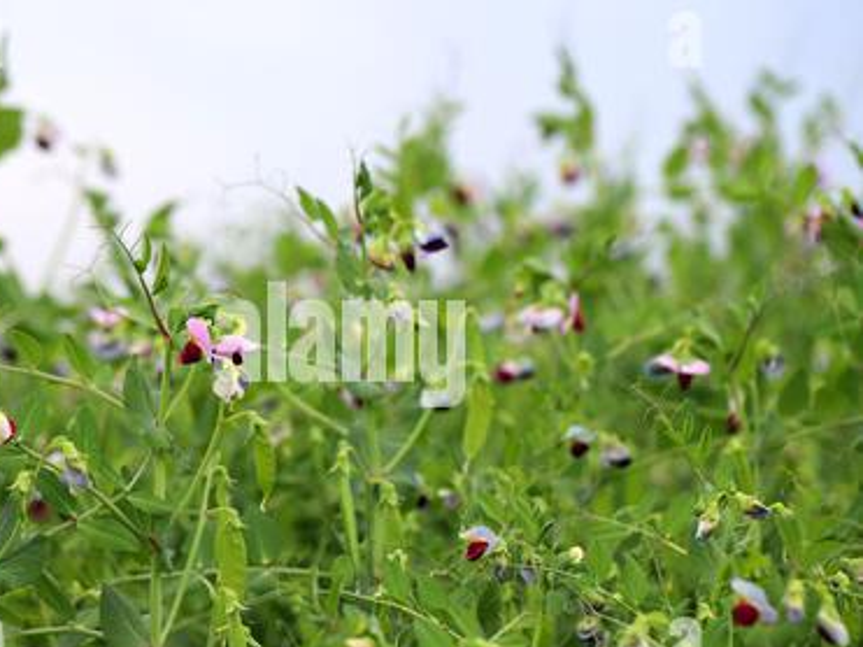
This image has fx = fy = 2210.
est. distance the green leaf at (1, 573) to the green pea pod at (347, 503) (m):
0.152
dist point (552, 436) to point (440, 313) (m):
0.096
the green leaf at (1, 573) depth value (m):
0.930
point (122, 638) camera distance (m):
0.913
